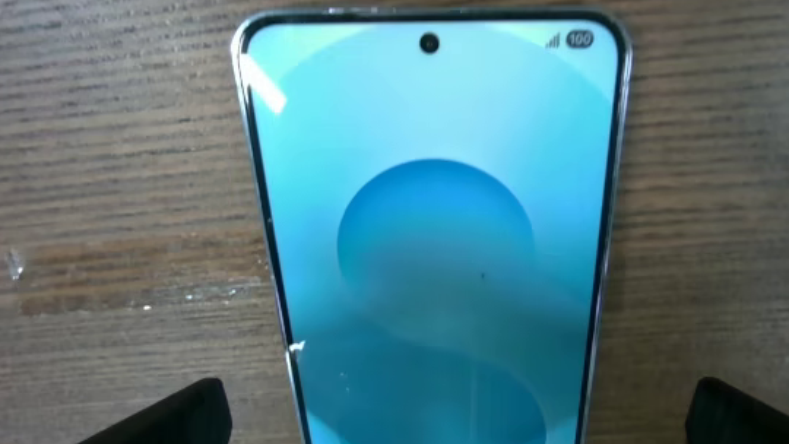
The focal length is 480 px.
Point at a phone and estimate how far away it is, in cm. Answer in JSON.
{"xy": [434, 117], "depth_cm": 9.4}
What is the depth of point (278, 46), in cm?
9.0
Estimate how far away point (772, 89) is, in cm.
9.6
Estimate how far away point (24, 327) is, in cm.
11.6
